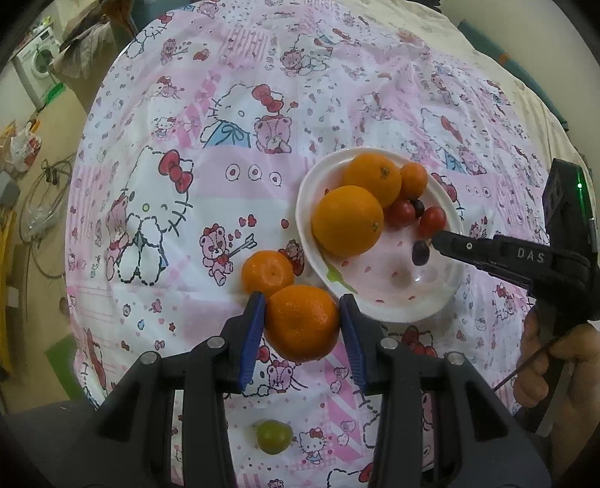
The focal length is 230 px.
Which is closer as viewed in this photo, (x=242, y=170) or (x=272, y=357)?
(x=272, y=357)

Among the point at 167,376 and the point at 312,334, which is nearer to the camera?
the point at 167,376

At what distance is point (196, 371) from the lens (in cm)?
6.1

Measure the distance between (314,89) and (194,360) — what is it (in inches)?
13.10

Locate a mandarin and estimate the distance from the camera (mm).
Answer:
(302,322), 106 mm

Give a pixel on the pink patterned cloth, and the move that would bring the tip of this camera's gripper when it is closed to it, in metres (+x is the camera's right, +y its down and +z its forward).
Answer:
(210, 158), offset (-0.093, -0.120, 0.084)

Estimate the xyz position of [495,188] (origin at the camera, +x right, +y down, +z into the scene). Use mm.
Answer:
(329, -90, 282)

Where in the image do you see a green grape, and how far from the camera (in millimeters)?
(274, 436), 132 millimeters

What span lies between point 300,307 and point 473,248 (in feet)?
0.477

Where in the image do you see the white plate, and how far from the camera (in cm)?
(311, 240), 20.3 cm

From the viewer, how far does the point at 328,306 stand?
0.113 m

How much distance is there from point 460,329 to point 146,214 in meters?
0.351

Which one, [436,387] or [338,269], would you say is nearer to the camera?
[436,387]

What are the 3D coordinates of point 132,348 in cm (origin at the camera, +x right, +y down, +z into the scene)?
(-14.0, 9.0, 13.9)

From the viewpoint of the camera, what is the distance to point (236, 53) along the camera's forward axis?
0.284 meters

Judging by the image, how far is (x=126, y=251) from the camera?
0.164 meters

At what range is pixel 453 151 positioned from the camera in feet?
0.989

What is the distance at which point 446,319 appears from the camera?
0.213m

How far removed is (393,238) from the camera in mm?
242

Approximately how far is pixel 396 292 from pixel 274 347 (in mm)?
152

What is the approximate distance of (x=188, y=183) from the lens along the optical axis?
0.201m
